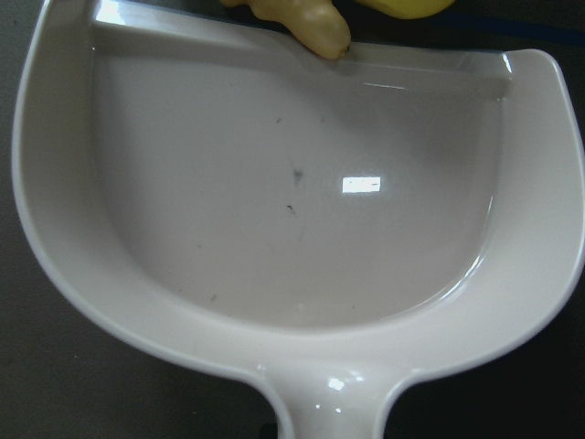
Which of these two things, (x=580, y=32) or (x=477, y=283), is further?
(x=580, y=32)

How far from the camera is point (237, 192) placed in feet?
0.688

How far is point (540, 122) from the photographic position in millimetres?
220

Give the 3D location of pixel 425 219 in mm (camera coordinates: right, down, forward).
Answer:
(69, -2, 220)

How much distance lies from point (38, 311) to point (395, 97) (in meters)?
0.204

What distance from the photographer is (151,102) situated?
20.9 centimetres

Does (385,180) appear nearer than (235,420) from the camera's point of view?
No

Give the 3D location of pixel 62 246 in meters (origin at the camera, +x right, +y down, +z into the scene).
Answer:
(-0.092, 0.010, 0.169)

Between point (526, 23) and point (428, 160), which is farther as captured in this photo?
point (526, 23)

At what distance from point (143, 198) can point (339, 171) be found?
9.7 cm

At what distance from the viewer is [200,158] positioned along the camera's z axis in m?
0.210

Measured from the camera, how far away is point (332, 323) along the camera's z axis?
0.206m

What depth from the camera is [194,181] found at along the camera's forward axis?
0.208m

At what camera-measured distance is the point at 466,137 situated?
0.229m

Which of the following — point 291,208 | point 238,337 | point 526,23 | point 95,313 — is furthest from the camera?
point 526,23

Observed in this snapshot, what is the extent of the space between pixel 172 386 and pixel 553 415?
19.0cm

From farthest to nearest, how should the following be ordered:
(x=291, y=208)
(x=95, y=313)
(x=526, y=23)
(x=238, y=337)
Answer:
(x=526, y=23) → (x=291, y=208) → (x=238, y=337) → (x=95, y=313)

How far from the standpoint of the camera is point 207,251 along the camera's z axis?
8.03 inches

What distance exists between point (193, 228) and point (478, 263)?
0.145 m

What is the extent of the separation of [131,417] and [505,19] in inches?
11.41

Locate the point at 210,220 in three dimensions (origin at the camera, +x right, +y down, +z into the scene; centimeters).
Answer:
(-4.0, -0.1, 20.6)

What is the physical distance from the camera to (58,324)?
7.60 inches

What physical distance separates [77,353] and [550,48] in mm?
301
